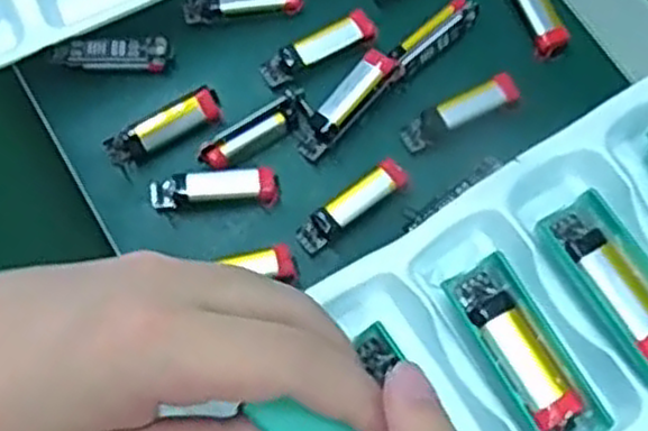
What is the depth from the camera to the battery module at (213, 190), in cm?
45.5
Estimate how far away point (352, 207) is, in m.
0.45
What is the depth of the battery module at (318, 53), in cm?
47.7
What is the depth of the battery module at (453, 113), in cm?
46.2
